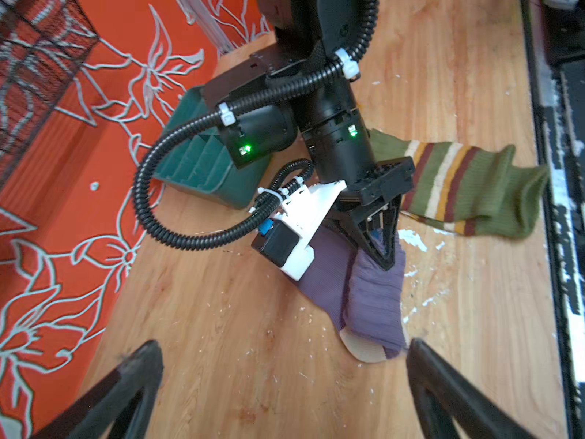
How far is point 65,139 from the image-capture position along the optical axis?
0.489 meters

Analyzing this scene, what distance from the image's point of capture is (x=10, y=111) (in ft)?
1.348

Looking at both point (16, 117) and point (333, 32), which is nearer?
point (333, 32)

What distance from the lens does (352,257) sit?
1.062 feet

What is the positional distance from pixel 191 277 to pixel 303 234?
1.096 feet

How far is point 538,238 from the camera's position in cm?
24.4

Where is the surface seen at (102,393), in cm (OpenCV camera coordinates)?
(-5.2, 4.4, 6.6)

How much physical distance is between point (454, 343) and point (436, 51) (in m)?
0.379

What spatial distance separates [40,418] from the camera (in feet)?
1.558

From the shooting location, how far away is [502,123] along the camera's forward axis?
11.69 inches

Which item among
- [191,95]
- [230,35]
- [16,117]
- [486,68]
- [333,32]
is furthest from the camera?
[230,35]

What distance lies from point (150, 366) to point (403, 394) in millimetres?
253

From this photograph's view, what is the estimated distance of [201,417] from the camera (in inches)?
13.60

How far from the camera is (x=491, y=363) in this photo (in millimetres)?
230

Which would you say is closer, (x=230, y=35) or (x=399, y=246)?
(x=399, y=246)

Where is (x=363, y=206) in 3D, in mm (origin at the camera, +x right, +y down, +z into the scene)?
(57, -10, 203)

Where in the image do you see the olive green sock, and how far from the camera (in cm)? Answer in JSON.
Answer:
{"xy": [475, 190], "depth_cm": 27.3}

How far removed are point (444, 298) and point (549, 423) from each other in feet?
0.333
